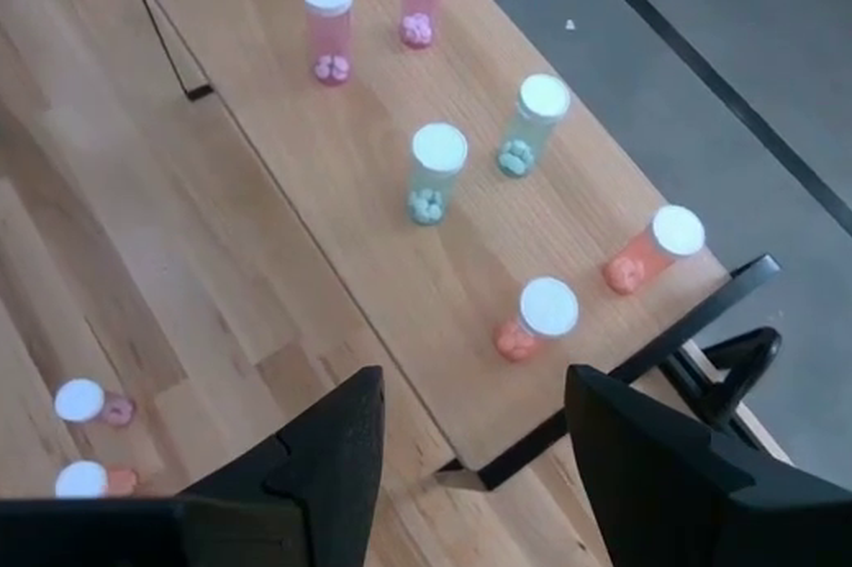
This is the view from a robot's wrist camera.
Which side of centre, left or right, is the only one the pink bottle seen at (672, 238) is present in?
Right.
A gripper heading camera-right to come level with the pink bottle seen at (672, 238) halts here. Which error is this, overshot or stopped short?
Stopped short.
